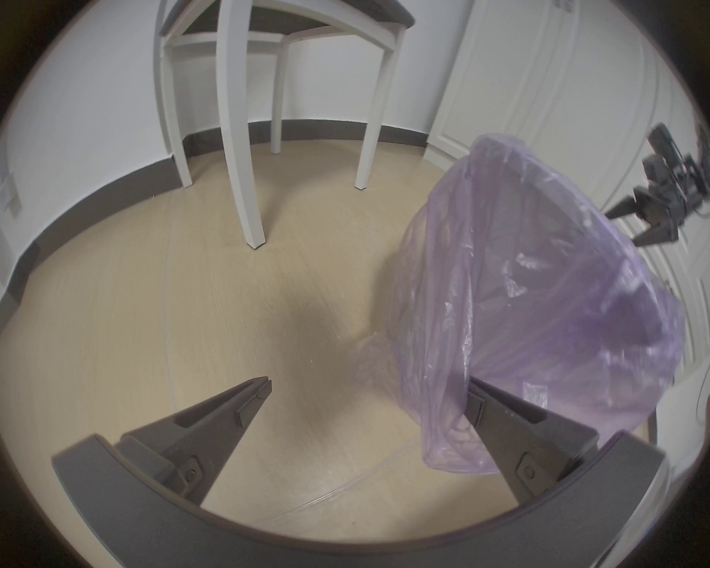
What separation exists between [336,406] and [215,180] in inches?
23.88

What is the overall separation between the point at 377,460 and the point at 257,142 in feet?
3.235

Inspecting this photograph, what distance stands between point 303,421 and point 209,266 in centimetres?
27.1

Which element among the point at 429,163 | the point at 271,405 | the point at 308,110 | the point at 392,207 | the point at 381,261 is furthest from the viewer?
the point at 429,163

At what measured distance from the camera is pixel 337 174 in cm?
53.1

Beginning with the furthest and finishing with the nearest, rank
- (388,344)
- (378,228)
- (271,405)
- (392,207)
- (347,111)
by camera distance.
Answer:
(347,111)
(392,207)
(378,228)
(388,344)
(271,405)

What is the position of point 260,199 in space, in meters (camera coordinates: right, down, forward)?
(-0.216, -0.197, 0.394)

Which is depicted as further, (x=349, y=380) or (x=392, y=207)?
(x=392, y=207)

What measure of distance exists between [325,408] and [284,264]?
0.219 meters

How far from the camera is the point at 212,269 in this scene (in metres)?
0.267

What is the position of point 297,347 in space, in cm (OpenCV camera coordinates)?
(-7.1, 7.9, 22.9)

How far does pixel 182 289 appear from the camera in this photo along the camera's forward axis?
234 mm

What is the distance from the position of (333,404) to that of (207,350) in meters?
0.170

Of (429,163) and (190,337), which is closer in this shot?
(190,337)

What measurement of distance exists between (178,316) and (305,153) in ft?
2.163

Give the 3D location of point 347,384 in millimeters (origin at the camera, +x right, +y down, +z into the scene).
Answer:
(-8, 119, 215)

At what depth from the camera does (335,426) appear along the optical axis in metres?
0.184

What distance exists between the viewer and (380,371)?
9.11 inches

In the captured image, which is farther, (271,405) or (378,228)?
(378,228)

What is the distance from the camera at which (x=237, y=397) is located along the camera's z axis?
67 mm

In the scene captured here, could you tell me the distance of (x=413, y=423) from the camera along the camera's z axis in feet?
0.652

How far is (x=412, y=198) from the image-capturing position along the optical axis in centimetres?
52.9

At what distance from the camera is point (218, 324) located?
0.221 meters
